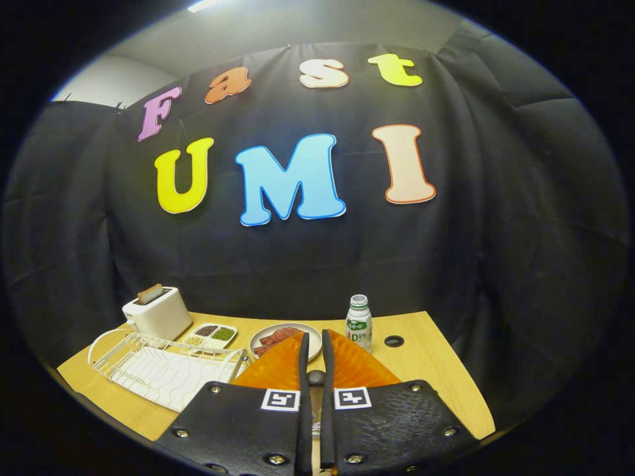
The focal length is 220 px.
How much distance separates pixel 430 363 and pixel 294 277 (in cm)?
49.5

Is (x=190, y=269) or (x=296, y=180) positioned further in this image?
(x=190, y=269)

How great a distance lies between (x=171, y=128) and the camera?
0.651 meters

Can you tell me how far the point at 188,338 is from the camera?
0.521 metres

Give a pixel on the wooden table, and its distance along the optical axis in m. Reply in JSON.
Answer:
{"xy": [436, 384], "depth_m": 0.292}

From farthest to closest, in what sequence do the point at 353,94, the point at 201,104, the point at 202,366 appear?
the point at 201,104 → the point at 353,94 → the point at 202,366

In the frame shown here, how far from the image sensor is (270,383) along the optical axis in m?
0.072

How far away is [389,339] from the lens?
51.0 cm

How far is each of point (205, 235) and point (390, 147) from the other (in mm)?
700

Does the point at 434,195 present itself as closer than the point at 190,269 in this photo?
Yes

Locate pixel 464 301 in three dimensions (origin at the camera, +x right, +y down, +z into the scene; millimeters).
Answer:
(538, 262, 630)

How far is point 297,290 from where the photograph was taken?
686 mm

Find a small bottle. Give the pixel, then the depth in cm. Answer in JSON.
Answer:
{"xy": [359, 323], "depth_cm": 40.7}

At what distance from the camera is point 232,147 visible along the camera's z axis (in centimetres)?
64.4

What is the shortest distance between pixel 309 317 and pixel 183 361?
0.447m

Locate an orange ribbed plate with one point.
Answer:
(352, 367)

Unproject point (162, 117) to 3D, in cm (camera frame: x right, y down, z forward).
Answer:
(-71.5, -65.5, 64.6)

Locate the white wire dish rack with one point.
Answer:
(165, 369)

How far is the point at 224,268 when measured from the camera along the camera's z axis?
0.704m

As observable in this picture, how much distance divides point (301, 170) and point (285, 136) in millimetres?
152

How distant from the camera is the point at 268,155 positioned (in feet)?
2.089

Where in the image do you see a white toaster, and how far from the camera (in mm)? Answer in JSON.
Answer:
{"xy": [158, 314], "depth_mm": 481}
